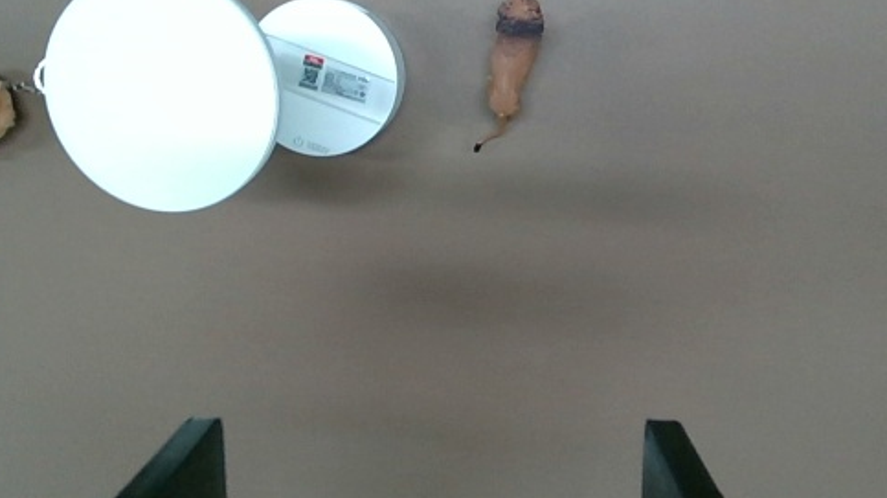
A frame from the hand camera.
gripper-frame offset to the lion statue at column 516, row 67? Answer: Right: 3.5 cm; up: 10.3 cm; forward: 35.0 cm.
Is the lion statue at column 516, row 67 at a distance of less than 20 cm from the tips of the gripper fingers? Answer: No.
